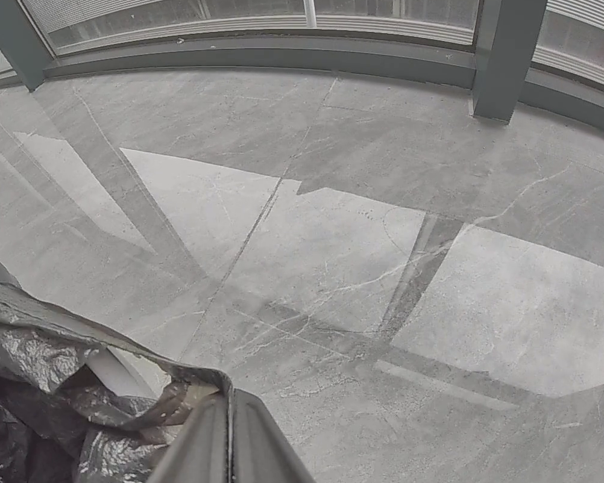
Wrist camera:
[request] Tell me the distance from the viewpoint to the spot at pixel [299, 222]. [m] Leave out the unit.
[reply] 0.414
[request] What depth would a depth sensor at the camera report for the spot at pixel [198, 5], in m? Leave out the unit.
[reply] 0.636
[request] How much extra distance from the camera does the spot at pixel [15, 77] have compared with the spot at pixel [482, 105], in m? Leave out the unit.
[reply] 0.450
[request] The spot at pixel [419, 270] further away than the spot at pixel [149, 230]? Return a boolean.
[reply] false
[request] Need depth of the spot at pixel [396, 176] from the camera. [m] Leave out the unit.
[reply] 0.443
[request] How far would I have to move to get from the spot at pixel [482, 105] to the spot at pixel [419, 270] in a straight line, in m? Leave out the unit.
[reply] 0.333
